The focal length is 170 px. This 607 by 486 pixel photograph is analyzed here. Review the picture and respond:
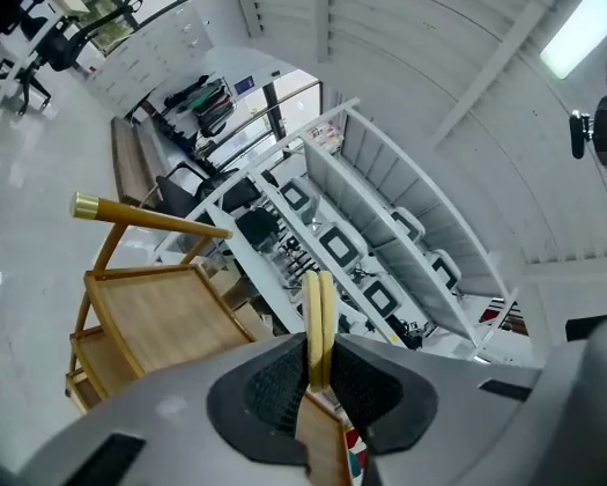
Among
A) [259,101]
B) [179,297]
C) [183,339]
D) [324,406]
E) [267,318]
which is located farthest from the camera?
[259,101]

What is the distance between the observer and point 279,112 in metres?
4.63

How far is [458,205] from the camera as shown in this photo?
5.159 feet

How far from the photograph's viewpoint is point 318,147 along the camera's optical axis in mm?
1056

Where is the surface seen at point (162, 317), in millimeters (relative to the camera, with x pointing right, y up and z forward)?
(-260, -133, 259)

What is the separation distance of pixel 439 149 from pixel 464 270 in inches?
53.06

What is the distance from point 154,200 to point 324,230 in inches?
62.72

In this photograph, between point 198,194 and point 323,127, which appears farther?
point 198,194

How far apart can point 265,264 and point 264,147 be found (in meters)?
5.46

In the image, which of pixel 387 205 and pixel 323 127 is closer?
pixel 323 127

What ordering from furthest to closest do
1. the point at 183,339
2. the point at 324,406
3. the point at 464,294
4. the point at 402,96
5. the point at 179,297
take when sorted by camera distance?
1. the point at 402,96
2. the point at 464,294
3. the point at 324,406
4. the point at 179,297
5. the point at 183,339

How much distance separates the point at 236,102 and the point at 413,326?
5036 mm

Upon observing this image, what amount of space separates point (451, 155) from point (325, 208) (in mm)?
1565

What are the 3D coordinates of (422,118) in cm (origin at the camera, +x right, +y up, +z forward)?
(129.7, 141.2, 148.0)

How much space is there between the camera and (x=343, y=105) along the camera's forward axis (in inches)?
43.48

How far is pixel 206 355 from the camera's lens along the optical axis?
280 millimetres

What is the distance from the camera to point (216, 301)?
1.413 feet

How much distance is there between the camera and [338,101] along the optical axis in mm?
4431

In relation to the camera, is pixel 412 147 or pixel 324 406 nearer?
pixel 324 406

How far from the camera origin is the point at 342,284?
90.2 centimetres

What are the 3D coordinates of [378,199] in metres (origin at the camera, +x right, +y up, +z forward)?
(0.721, 0.426, 1.585)

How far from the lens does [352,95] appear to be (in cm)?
184.4

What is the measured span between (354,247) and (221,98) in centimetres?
383.3
